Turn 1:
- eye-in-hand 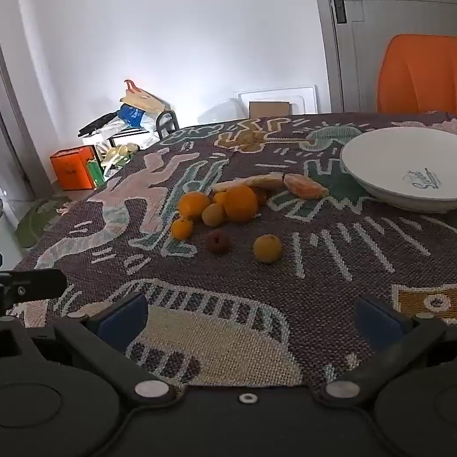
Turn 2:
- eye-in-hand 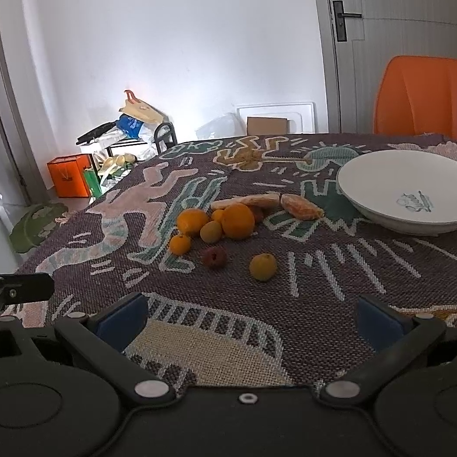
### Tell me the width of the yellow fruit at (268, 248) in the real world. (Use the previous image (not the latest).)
~2.8 cm

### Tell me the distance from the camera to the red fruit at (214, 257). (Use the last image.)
~34.4 cm

